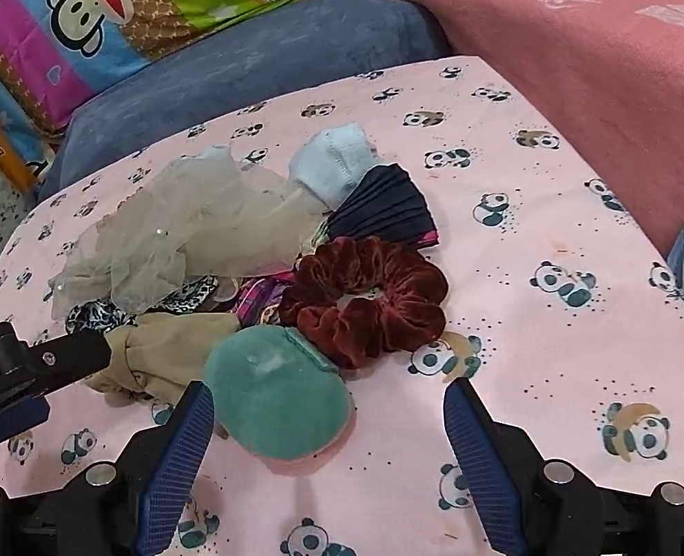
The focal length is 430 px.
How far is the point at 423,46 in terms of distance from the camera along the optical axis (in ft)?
2.265

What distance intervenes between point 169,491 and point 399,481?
11.7 cm

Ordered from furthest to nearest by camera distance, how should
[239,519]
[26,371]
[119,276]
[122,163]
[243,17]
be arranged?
[243,17]
[122,163]
[119,276]
[239,519]
[26,371]

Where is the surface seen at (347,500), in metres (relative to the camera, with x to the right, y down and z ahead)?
(0.003, 0.098, 0.170)

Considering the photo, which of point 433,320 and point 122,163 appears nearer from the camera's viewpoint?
point 433,320

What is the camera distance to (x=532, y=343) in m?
0.195

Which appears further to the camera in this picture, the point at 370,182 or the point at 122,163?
the point at 122,163

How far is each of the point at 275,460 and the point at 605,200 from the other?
251mm

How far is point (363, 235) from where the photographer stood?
9.33 inches

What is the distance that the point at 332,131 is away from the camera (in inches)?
10.50

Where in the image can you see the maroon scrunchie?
(368, 295)

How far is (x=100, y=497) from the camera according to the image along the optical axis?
6.5 cm

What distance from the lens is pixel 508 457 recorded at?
82mm

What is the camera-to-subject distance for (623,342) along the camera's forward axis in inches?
7.01

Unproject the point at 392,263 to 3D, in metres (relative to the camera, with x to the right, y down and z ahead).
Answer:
(0.026, -0.008, 0.222)

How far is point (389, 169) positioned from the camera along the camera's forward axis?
0.787 feet

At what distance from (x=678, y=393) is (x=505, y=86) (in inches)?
12.80

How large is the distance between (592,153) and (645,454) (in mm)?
431
